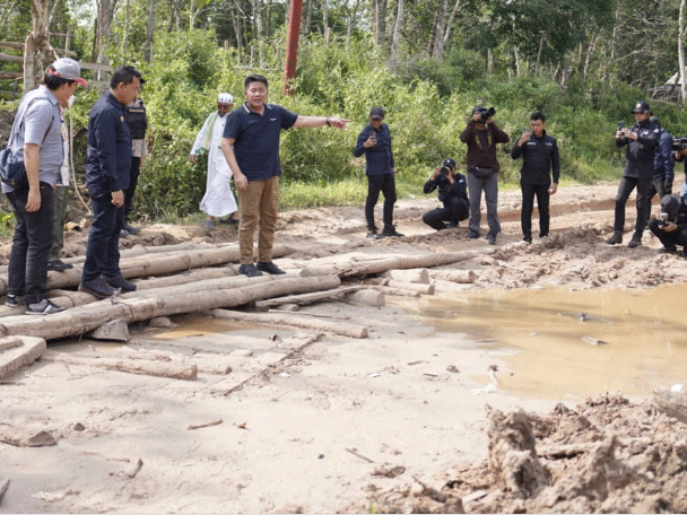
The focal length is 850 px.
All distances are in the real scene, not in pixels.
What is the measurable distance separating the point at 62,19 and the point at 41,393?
28.8m

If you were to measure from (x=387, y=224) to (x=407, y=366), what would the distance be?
586 cm

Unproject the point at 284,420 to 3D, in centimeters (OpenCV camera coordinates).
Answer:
(-32, 89, 461)

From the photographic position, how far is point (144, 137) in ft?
33.0

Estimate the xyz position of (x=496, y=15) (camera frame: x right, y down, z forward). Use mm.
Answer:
(5529, -8753, 30710)

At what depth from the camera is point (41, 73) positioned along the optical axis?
10.8 metres

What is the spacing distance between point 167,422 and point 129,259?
13.5ft

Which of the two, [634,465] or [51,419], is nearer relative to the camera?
[634,465]

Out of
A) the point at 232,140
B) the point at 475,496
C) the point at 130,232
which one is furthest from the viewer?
the point at 130,232

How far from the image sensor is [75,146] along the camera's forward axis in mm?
14458

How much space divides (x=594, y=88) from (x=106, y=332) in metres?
28.3

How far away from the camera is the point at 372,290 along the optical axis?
8361 millimetres

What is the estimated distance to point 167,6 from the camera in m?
36.1

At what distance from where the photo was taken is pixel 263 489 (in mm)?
3713

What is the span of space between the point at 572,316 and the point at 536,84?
19.8m

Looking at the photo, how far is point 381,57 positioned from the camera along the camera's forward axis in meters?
22.8

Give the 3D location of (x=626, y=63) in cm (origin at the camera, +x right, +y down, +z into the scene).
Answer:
(1399, -958, 4206)

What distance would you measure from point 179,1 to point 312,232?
23869mm

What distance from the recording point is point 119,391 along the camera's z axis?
4.95 meters

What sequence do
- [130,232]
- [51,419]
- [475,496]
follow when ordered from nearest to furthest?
[475,496] < [51,419] < [130,232]

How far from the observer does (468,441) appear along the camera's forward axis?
4.39 metres

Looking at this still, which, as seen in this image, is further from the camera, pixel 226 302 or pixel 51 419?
pixel 226 302

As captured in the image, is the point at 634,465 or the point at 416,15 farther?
the point at 416,15
